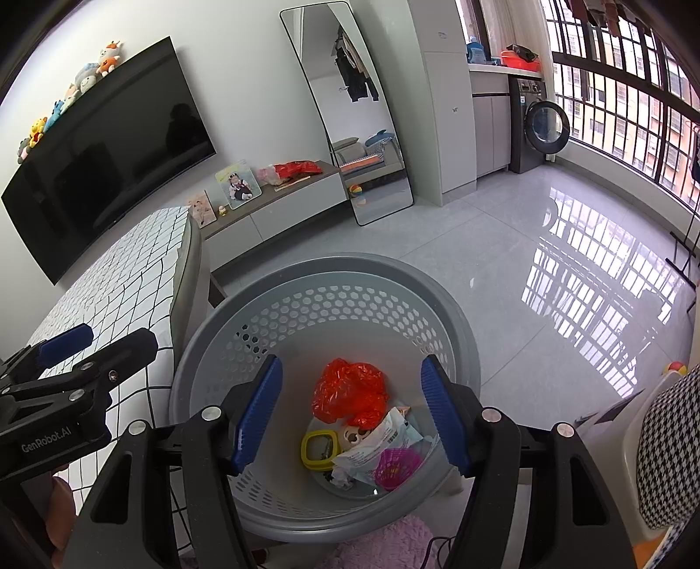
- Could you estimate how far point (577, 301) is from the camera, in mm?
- The depth is 890 mm.
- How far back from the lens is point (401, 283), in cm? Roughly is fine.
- 25 cm or so.
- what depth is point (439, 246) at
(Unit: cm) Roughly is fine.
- Roughly 132 cm.
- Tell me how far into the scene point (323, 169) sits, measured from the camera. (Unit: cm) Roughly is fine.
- Around 139 cm.
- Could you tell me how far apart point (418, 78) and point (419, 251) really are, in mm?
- Around 965 mm.
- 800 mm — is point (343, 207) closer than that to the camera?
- No.
